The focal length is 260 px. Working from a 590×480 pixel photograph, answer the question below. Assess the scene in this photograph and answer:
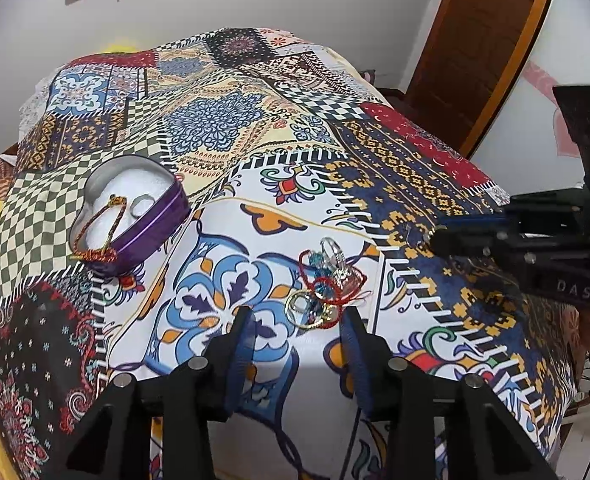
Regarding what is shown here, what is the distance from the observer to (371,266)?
14.5cm

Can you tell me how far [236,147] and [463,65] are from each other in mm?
1947

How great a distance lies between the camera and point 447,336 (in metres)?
0.109

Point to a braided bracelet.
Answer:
(101,230)

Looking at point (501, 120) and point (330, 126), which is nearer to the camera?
point (330, 126)

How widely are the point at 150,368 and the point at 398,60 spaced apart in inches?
90.80

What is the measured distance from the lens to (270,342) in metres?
0.114

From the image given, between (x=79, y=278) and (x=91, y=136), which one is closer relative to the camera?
(x=79, y=278)

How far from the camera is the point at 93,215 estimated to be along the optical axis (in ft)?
0.557

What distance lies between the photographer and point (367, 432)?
0.259 ft

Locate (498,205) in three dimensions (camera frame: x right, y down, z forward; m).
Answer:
(0.231, -0.042, 0.228)

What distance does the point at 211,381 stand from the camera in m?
0.071

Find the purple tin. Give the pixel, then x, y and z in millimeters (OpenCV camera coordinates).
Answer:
(129, 221), at (-121, -14, 163)

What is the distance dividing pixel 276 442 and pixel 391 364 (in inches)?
2.12

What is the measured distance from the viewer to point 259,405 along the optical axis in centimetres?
9.1

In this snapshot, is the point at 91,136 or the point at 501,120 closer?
the point at 91,136

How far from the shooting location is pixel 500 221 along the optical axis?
12.9cm

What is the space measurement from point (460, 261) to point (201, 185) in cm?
21.4

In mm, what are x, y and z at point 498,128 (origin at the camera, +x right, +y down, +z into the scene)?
(906, -511, 824)
